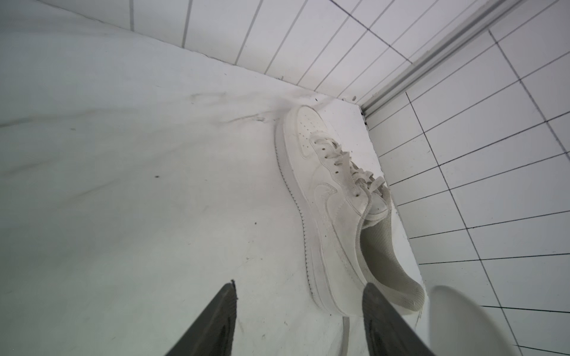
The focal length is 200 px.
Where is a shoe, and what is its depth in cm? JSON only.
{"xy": [343, 200], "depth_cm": 20.8}
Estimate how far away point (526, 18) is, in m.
0.348
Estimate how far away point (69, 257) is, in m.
0.143
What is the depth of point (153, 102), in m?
0.214
